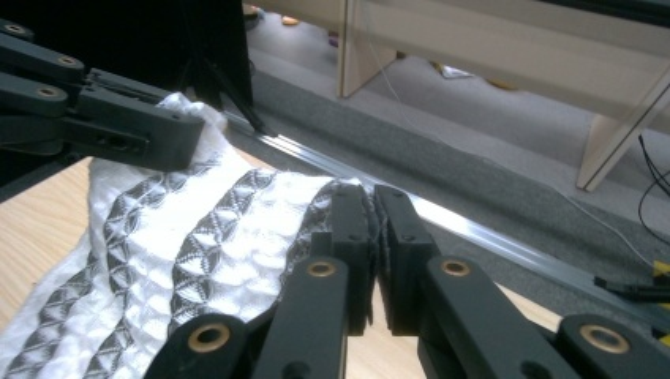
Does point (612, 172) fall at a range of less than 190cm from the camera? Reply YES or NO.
YES.
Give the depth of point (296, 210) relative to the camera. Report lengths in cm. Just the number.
10.6
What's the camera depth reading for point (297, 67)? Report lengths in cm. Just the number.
200.3
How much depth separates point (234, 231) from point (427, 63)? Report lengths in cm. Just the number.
196.6
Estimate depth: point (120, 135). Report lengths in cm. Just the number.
11.8
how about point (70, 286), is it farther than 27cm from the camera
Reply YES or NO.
NO.
